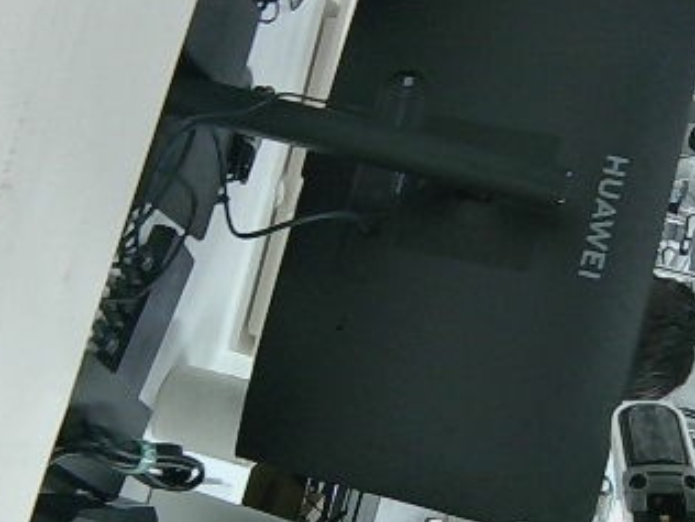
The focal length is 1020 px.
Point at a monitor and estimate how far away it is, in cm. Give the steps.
Position in the image: (447, 346)
Opposite edges: (309, 157), (656, 246)
Size in the image = sqrt((656 - 309)**2 + (246 - 157)**2) = 358 px
Real size ~ 30.5 cm
Distance from the camera = focal length * real size / size in the image = 1020 * 30.5 / 358 = 86.9 cm
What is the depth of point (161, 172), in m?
0.787
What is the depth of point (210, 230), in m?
0.923
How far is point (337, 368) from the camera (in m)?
0.843
